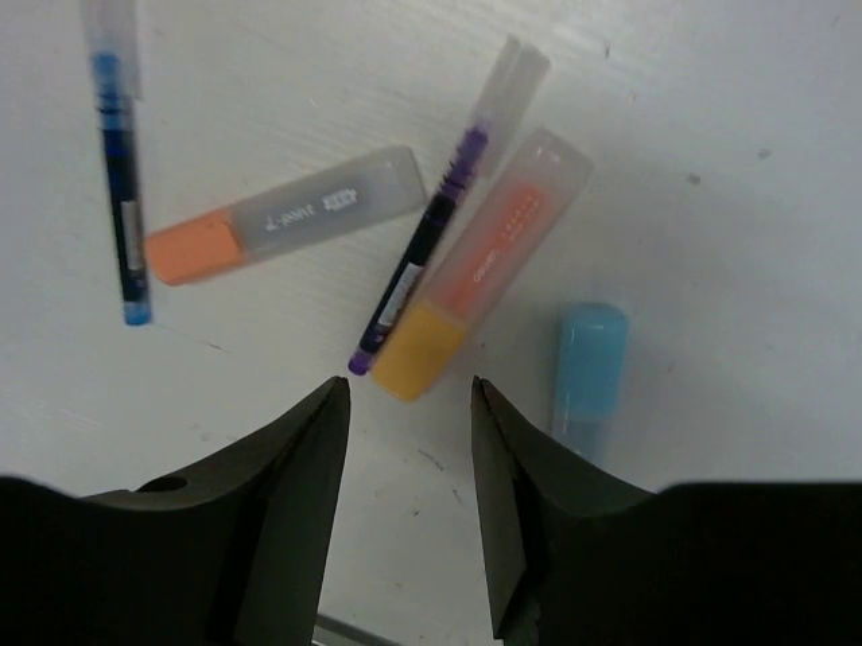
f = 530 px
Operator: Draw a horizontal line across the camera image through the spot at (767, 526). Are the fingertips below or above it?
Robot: above
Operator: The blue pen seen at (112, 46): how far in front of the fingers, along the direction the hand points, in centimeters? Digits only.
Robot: 12.0
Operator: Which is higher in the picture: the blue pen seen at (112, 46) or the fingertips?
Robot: the blue pen seen at (112, 46)
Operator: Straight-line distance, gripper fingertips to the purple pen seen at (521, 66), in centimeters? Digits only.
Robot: 11.2
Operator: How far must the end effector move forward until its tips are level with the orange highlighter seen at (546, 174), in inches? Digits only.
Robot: 3.1
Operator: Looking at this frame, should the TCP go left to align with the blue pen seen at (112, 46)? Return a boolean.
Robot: true
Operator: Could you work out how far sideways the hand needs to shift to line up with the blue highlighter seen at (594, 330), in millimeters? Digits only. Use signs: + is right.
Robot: 66
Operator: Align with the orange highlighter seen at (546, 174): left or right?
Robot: right
